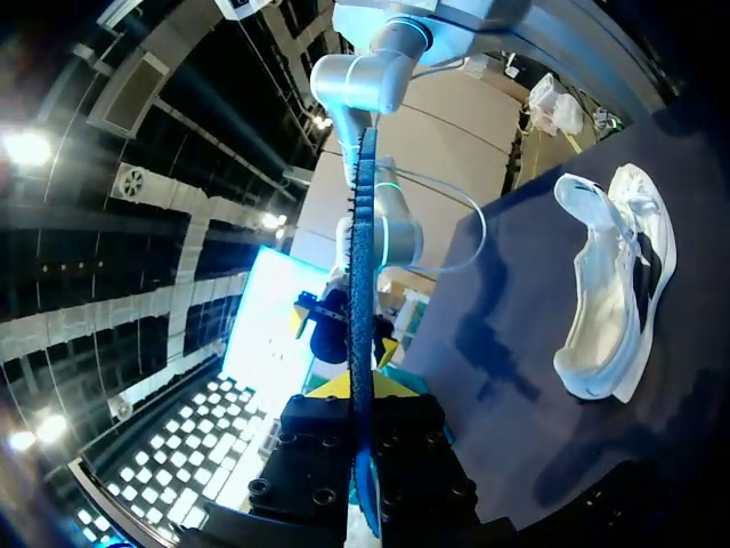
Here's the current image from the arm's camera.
Could you work out the distance between the spot at (241, 137) and the insole at (362, 263)? Roughly is fine. Use a full sentence.
The vector from the spot at (241, 137) to the insole at (362, 263) has a length of 582 cm.
Camera-to-insole at (362, 263) range? Roughly is fine. Use a full sentence.
The insole at (362, 263) appears at a camera distance of 8 cm.
What is the distance between the camera and the spot at (473, 464)? Roughly is fine. Use a full sentence.
From where the picture was taken, the spot at (473, 464) is about 30 cm away.
